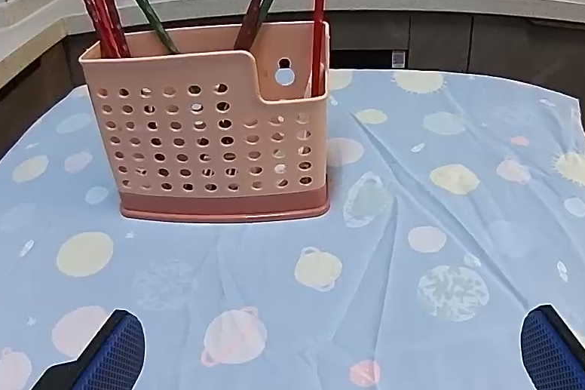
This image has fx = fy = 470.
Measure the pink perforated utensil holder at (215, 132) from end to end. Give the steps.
Physical size ~ 15.9 cm
Opposite edges: (200, 26), (210, 221)
Size in pixels = sqrt((210 - 200)**2 + (221 - 26)**2) = 195 px
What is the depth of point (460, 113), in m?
0.519
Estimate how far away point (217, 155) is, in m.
0.344
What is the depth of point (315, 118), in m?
0.337
